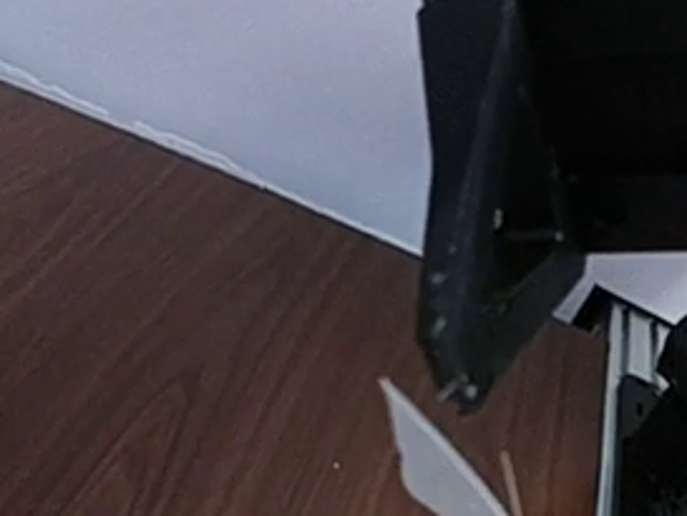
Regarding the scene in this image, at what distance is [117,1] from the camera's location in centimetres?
76.5

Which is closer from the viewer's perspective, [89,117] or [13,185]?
[13,185]

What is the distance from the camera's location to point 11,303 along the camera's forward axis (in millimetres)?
529

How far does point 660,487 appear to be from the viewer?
1.769 feet

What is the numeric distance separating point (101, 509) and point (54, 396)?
0.277ft

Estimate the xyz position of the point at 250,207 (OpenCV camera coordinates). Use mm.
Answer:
(-77, -42, 700)

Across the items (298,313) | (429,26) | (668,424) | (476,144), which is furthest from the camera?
(298,313)

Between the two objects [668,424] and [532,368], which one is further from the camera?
[532,368]

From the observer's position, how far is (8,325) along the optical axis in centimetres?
51.2

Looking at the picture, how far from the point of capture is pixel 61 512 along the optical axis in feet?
1.357

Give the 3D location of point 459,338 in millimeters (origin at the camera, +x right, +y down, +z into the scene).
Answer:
(17, 12, 122)

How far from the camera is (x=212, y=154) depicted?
2.617ft

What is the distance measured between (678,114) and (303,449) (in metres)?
0.380

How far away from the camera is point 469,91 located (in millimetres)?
143

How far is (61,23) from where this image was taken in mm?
793

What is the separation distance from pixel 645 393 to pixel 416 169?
27.7 cm

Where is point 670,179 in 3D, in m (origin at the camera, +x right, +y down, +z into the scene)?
(0.067, -0.018, 0.167)

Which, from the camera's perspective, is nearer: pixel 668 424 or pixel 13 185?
pixel 668 424

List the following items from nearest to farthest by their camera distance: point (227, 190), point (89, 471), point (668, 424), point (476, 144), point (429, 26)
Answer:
point (476, 144)
point (429, 26)
point (89, 471)
point (668, 424)
point (227, 190)

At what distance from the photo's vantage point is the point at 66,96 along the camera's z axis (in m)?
0.820

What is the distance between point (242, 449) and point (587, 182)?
0.352 m

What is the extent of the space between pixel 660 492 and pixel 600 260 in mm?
268

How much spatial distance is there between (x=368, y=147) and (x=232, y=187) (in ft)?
0.409
